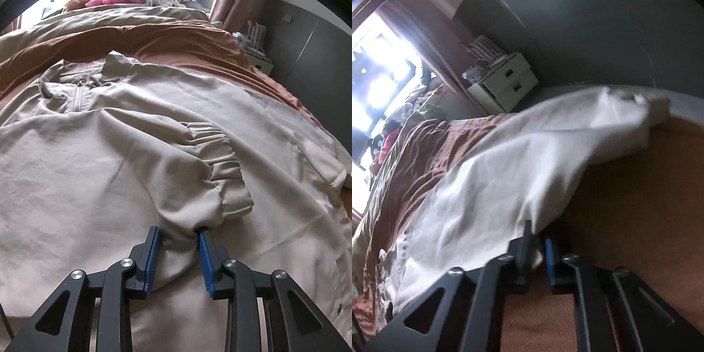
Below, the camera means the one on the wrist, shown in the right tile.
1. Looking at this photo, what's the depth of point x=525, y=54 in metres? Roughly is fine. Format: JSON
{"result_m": 1.16}
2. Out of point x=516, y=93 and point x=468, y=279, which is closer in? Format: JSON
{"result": "point x=468, y=279"}
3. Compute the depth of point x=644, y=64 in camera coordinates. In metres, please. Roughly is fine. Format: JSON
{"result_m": 0.61}
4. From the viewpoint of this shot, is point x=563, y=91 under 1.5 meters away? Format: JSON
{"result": true}
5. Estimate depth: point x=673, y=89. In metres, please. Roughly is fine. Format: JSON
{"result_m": 0.59}
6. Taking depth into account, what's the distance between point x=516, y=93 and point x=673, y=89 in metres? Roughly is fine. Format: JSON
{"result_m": 1.12}
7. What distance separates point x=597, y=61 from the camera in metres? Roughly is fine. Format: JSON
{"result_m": 0.83}
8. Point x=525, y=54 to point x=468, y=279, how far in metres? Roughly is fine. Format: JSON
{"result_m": 1.52}
